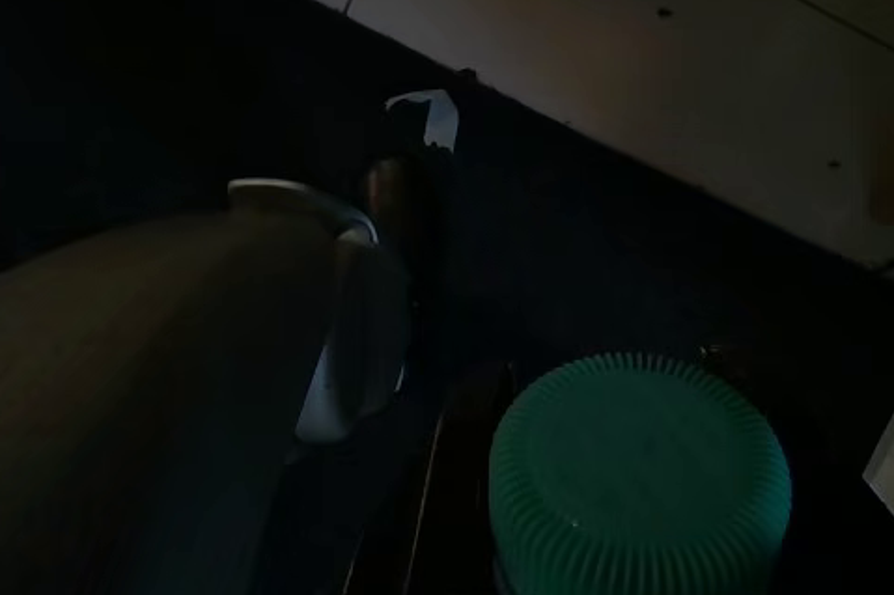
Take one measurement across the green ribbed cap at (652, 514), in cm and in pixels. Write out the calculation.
True size ≈ 2.5 cm
Edges: (491, 514), (788, 514)
Size in the image = 788 − 491 = 297 px
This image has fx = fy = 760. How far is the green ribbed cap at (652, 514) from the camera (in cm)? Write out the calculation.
Depth = focal length × true size ÷ size in the image = 760 × 2.5 ÷ 297 = 6.4 cm
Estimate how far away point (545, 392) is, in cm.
7.3
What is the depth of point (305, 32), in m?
0.609
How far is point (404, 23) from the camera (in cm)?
61.0
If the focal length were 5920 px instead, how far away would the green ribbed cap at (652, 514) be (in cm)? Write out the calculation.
Depth = focal length × true size ÷ size in the image = 5920 × 2.5 ÷ 297 = 49.8 cm
